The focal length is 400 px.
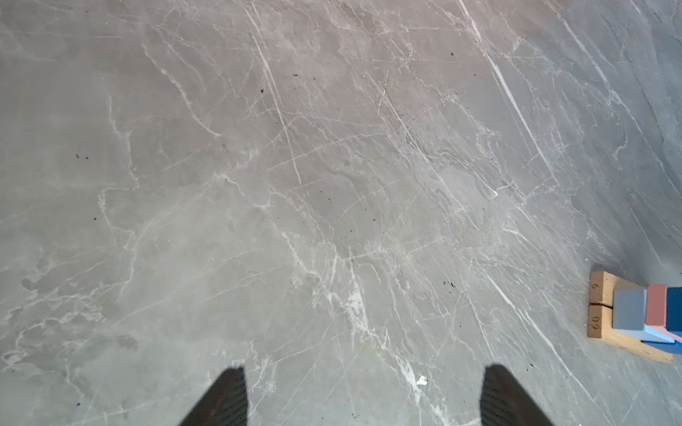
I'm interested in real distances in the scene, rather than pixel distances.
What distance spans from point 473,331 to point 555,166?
0.168 metres

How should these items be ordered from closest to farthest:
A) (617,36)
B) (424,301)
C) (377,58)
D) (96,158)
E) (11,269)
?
1. (11,269)
2. (96,158)
3. (424,301)
4. (377,58)
5. (617,36)

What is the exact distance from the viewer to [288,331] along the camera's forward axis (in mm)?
283

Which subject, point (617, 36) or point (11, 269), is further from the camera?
point (617, 36)

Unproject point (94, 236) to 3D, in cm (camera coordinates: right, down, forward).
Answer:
(-15.2, 1.2, 26.5)

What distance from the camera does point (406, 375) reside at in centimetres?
29.7

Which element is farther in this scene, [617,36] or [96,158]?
[617,36]

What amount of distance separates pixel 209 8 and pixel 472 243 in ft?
0.897

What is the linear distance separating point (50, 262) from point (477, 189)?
0.994 feet

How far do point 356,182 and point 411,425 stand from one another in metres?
0.163

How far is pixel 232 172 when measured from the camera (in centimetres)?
29.2

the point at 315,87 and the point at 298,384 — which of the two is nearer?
the point at 298,384

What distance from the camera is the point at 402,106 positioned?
335 millimetres

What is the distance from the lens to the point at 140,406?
0.257m

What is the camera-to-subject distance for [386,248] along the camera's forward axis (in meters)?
0.310

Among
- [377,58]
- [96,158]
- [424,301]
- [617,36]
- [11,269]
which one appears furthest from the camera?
[617,36]

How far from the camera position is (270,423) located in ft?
0.892

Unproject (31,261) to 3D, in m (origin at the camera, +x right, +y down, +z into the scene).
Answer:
(-0.181, 0.024, 0.256)

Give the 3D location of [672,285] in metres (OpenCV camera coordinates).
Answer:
(0.313, 0.062, 0.372)

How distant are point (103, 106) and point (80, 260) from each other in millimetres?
96

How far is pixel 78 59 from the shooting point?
0.919ft

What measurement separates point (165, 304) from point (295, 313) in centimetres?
8.1

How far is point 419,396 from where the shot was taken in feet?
0.974
